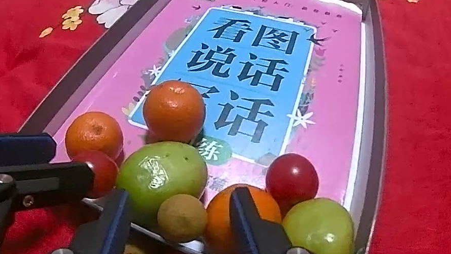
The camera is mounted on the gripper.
In reality, the brown kiwi at (x=181, y=216) is 23 millimeters wide.
The brown kiwi at (x=181, y=216) is at a depth of 138 millimeters.
